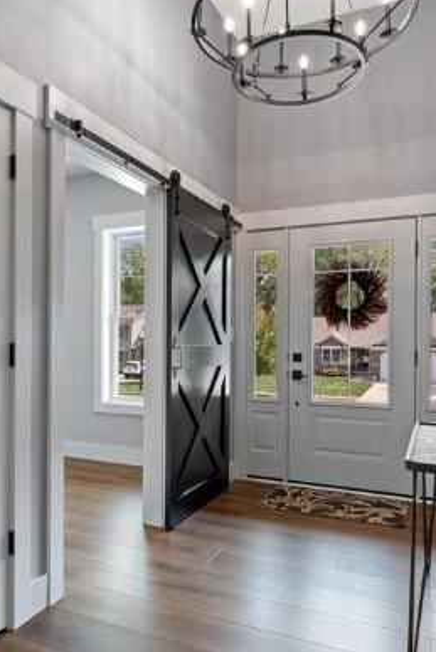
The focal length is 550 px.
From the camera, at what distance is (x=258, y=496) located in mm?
4493

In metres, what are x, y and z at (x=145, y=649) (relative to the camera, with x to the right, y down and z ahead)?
(-0.30, 1.33, 2.25)

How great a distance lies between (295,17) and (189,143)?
1.72 metres

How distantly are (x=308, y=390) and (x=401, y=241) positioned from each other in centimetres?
145

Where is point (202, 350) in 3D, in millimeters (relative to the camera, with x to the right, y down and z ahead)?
(-126, 187, 4211)

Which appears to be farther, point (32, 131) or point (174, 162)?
point (174, 162)

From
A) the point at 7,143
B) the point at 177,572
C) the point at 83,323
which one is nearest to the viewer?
the point at 7,143

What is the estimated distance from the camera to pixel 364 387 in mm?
4686

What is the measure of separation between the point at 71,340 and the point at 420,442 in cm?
429

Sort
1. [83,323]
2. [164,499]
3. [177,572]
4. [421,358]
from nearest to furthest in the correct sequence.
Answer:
[177,572] → [164,499] → [421,358] → [83,323]

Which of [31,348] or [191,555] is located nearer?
[31,348]

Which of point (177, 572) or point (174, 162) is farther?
point (174, 162)

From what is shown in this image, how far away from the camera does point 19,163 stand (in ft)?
7.85

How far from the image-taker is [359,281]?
4703 mm

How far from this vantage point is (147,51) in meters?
3.50

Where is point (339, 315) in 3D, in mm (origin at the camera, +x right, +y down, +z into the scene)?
(1007, -90, 4752)

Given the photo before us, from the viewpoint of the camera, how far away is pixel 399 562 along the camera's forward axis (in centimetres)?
324

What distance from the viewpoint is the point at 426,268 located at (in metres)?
4.51

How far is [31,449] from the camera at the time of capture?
250 cm

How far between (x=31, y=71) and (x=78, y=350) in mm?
3853

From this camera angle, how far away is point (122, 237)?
598 cm

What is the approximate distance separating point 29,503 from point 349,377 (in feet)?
9.87

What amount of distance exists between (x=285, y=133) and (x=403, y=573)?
362cm
